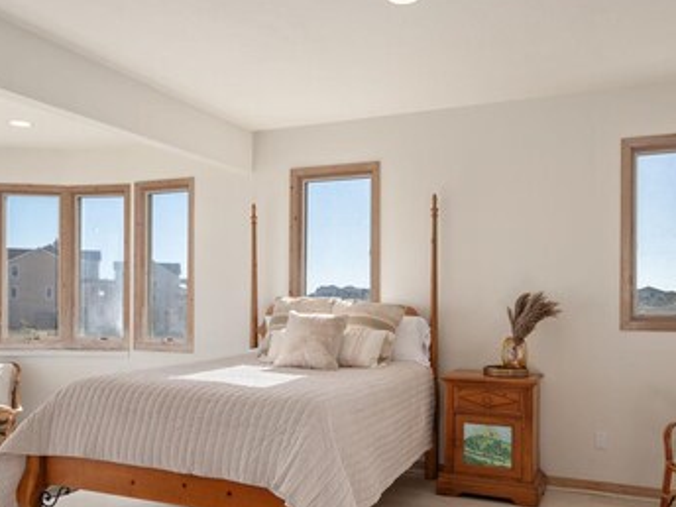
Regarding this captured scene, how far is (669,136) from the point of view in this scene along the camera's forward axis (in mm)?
4137

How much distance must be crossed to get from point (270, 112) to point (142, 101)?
1046 millimetres

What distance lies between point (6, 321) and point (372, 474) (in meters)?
4.43

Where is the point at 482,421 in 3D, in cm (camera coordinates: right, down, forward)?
(93, 109, 393)

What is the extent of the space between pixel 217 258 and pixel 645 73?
3531 mm

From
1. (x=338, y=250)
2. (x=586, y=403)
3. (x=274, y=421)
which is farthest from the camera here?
(x=338, y=250)

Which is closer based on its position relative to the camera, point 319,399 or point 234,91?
point 319,399

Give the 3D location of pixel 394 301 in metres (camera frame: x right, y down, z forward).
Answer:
(0.43, 0.38, 4.80)

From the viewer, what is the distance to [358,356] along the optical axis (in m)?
4.02

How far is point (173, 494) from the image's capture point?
2737 mm

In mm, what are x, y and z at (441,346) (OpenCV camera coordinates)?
(774, 707, 4622)

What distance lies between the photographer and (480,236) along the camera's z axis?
4585 millimetres

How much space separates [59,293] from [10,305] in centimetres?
49

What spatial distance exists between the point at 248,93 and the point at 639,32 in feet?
8.04

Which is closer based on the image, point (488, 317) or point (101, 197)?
point (488, 317)

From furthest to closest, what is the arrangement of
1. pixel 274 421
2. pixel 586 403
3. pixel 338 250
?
pixel 338 250
pixel 586 403
pixel 274 421

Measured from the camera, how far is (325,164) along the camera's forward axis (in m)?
5.16

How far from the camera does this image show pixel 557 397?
168 inches

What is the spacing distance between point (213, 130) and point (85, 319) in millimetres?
2340

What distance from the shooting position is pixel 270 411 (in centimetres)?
261

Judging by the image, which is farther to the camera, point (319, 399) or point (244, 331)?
point (244, 331)

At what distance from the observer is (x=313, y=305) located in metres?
4.70

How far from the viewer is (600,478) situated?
4095mm
